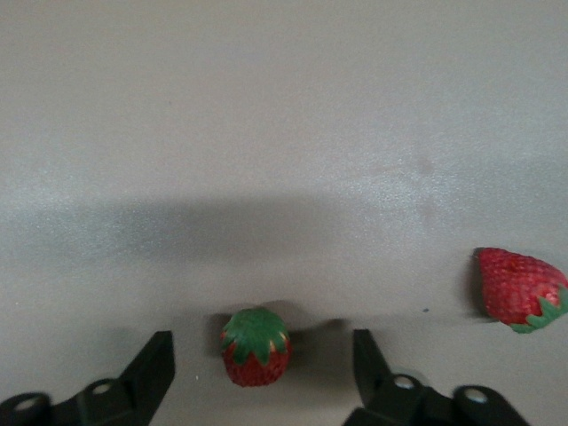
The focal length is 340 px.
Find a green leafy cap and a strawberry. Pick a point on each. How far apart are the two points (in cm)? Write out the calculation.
Green leafy cap: pixel (255, 328), depth ≈ 14.9 cm
Strawberry: pixel (525, 292), depth ≈ 13.9 cm
Gap in the image plane ≈ 11.3 cm
Depth gap = 14.9 − 13.9 = 1.0 cm
Total distance = √(gap in the image plane² + depth gap²) = √(11.3² + 1.0²) = 11.3 cm
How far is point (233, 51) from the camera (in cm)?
16.4
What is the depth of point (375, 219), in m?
0.16
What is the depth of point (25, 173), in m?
0.17
